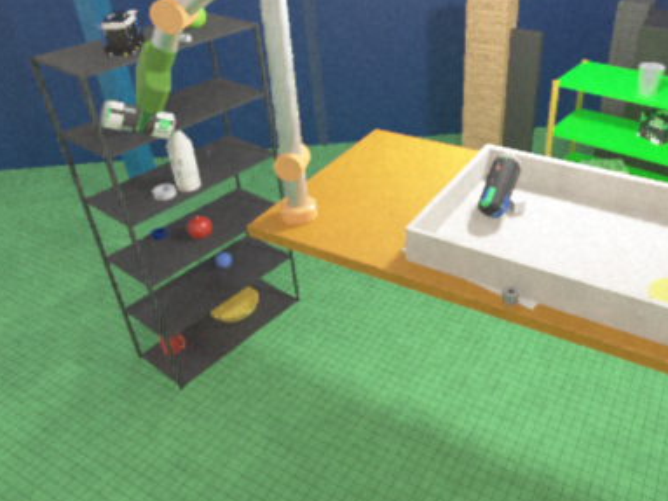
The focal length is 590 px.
> how far away is the can near (131, 119) from the jar near (499, 185)
Measure in meters.
About 0.76 metres.
> Depth check: which is nearer the camera, the point at (651, 212) or the point at (93, 316)?
The point at (651, 212).
> Let me know the depth of the jar near (499, 185). Measure in meters.
About 1.20 metres.
> How much farther away does the can near (131, 119) sit than the point at (271, 25) in meters?
About 0.18 metres.
> How far is it from the point at (271, 25) over to the point at (590, 219) in meters?
About 0.76 metres.
> What's the depth of the point at (571, 245) in this frame in meters?
About 1.14 metres.
> What is the true 3D distance from the point at (522, 480) to the point at (571, 245) in meters?
About 0.85 metres.
> Quick one: depth of the point at (602, 322) in meters?
About 0.96 metres.
